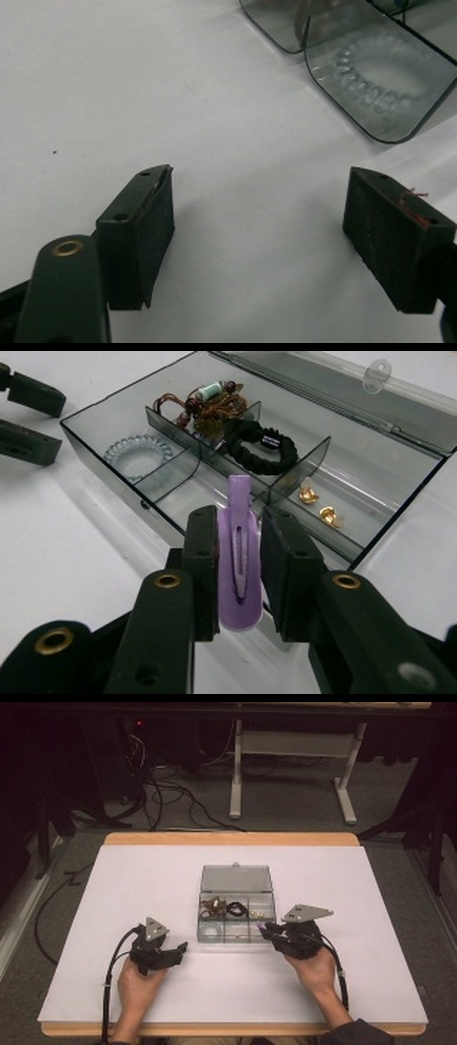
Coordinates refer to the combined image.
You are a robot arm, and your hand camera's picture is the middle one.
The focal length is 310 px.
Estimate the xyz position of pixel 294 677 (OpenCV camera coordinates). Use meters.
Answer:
(0.030, 0.070, 0.142)

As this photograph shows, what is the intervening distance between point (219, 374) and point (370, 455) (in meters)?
0.126

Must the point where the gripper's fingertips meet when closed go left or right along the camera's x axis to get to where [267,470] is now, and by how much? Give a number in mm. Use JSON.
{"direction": "right", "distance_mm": 20}

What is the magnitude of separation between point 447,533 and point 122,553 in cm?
19.0

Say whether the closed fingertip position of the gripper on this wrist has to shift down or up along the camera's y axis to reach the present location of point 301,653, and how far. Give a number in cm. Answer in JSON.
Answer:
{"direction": "down", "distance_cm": 5.5}

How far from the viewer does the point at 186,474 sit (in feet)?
0.687

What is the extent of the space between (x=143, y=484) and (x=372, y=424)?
5.37 inches

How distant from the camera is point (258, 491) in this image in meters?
0.183

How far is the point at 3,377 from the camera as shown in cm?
23.0

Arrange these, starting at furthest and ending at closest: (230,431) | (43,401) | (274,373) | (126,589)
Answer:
1. (274,373)
2. (43,401)
3. (230,431)
4. (126,589)

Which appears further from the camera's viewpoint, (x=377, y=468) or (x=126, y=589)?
(x=377, y=468)

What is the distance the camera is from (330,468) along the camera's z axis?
0.216m

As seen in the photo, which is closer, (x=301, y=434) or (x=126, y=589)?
(x=126, y=589)

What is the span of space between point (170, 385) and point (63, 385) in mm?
138

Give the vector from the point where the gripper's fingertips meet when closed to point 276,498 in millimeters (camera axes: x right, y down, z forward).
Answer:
(25, -20, 72)

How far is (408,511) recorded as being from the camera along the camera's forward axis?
0.636ft

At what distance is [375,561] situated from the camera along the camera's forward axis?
0.175m

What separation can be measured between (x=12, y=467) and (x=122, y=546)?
124mm

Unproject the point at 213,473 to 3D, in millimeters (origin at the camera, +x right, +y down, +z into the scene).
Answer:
(-11, -34, 214)

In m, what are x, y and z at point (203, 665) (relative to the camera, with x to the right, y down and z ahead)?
(-0.012, 0.068, 0.145)

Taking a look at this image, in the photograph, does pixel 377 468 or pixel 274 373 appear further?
pixel 274 373

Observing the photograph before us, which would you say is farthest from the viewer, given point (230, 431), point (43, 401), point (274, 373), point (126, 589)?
point (274, 373)

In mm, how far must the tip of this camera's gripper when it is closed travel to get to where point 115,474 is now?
84

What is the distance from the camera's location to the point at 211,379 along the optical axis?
9.60 inches

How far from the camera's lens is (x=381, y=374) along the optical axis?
0.931ft

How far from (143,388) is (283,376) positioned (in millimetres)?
139

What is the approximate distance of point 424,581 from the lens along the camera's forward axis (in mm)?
167
